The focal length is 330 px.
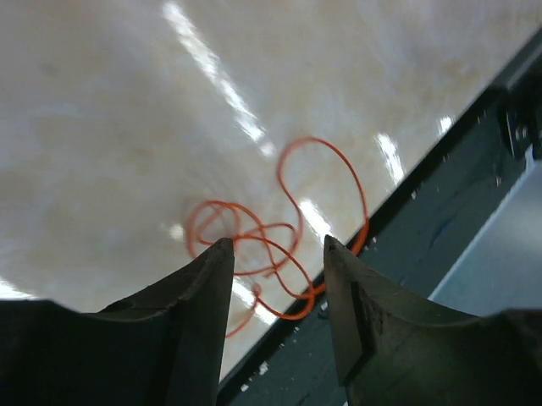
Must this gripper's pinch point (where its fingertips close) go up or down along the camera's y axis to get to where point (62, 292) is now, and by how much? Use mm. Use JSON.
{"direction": "down", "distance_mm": 23}

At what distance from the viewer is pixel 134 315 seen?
0.211ft

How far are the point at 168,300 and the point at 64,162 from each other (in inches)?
3.99

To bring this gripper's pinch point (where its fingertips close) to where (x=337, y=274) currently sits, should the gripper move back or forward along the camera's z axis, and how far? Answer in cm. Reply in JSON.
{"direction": "back", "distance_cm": 3.8}

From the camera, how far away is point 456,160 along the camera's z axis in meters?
0.301

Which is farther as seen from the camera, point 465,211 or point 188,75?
point 465,211

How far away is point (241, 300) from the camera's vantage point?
216 millimetres

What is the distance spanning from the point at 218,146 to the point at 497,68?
28.2 centimetres

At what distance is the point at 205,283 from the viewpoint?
0.309ft

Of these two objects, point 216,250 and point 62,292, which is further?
point 62,292

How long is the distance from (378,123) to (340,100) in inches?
1.63

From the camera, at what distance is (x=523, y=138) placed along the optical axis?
34.3 centimetres

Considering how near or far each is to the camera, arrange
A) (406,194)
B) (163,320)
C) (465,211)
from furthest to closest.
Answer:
(465,211)
(406,194)
(163,320)

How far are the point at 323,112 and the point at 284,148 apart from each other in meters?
0.036

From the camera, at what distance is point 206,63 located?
0.164 m

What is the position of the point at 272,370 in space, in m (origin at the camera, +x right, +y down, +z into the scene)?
(-0.002, 0.125, 0.246)

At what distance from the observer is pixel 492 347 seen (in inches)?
1.43

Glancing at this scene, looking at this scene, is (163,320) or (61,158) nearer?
(163,320)

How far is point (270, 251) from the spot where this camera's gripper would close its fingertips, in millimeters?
70

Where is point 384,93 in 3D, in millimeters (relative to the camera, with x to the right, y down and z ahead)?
(77, -78, 234)

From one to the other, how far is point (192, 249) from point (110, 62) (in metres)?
0.101

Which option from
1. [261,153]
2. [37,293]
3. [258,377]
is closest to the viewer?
[37,293]

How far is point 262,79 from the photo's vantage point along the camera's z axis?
0.599 feet

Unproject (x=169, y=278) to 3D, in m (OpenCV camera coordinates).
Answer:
(-0.031, 0.022, 0.097)

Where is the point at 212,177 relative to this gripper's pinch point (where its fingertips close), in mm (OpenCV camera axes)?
(-36, -34, 33)

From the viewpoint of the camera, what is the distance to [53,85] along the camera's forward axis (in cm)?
13.4

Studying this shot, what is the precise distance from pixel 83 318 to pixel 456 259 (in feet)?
1.211
